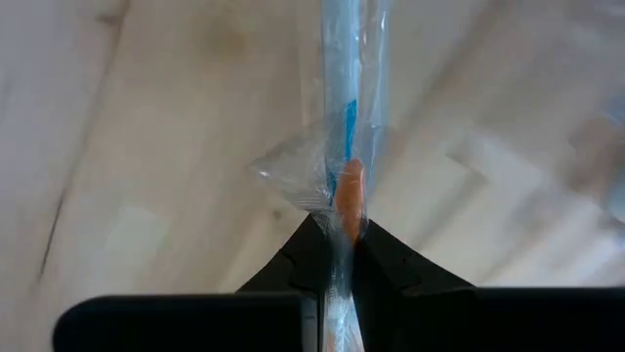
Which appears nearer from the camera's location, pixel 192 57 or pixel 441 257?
pixel 192 57

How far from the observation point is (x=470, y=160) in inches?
8.29

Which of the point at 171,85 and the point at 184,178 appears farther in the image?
the point at 184,178

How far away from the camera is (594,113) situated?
0.694 feet

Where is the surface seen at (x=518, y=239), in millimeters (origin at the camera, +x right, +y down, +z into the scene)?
(179, 57, 272)

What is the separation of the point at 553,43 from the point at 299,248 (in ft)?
0.630

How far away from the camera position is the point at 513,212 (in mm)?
251

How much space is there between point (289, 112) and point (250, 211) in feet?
0.219

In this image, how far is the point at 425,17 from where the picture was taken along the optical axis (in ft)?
0.500

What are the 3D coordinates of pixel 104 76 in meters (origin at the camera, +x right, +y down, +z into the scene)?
(-0.089, -0.041, 0.136)

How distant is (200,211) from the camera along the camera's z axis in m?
0.185

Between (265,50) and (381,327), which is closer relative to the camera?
(381,327)

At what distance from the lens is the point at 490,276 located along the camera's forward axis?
296 millimetres

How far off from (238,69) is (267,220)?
9.4 centimetres

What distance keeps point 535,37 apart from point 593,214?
0.198 metres

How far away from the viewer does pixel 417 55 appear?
0.532 ft

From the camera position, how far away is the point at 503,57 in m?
0.174

